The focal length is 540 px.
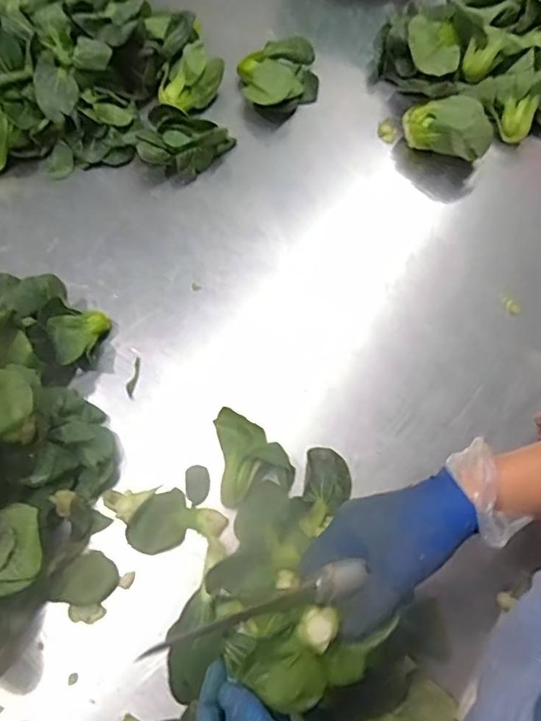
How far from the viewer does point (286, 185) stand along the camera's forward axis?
25.26 inches

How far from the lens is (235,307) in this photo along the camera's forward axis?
0.571 meters

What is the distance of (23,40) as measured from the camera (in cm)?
60.2

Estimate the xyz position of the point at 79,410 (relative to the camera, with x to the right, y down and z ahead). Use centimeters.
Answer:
(-18.0, 4.7, 51.0)

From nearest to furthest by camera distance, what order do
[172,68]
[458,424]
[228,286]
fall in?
[458,424] < [228,286] < [172,68]

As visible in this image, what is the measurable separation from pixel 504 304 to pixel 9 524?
51.5cm

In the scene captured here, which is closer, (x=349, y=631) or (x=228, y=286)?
(x=349, y=631)

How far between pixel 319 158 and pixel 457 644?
1.746 feet

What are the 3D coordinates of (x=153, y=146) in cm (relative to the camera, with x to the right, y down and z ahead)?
(-13.0, -23.9, 60.7)

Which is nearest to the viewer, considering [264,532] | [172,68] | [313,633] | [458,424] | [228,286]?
[313,633]

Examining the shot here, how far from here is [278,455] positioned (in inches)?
19.53

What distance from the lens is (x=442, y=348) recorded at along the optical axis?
0.559 m

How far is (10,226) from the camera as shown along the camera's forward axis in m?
0.605

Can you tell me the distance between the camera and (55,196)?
629 mm

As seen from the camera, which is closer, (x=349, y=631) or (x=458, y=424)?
(x=349, y=631)

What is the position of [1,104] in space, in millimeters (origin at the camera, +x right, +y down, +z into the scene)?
(-293, -280, 594)

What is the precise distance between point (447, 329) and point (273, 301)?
185mm

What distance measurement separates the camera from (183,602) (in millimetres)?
463

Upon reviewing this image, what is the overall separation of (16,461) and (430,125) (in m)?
0.551

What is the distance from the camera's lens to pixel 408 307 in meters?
0.574

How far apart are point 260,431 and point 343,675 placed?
0.221 m

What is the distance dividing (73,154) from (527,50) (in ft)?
1.826

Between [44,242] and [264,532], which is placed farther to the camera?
[44,242]
